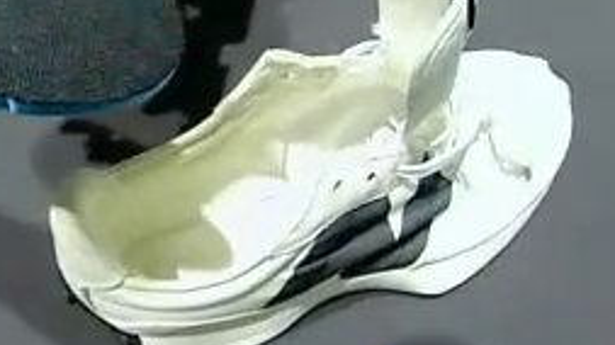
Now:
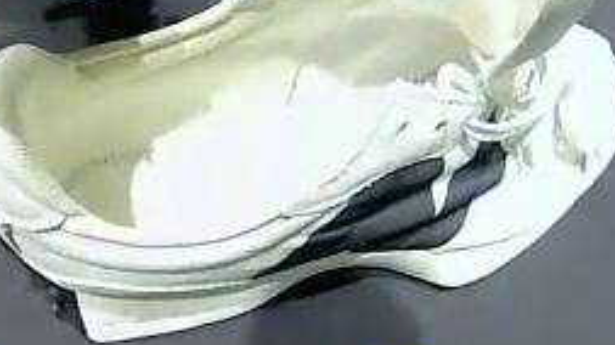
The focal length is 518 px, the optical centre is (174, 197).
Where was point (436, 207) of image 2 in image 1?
[395, 234]
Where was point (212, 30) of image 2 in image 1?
[210, 135]
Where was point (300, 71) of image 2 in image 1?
[287, 147]
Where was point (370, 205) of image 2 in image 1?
[336, 240]
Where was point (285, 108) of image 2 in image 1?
[280, 178]
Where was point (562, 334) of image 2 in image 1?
[544, 317]
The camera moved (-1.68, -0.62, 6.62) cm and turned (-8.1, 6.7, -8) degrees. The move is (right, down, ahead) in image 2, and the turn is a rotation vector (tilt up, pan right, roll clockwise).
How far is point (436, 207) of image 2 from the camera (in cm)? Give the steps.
Same point in image 1: (395, 234)
Lens distortion: too large to triangulate
Depth by eye ≈ 15.5 cm
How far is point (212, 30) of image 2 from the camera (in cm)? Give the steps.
Same point in image 1: (210, 135)
Lens distortion: too large to triangulate
Depth by eye ≈ 16.1 cm
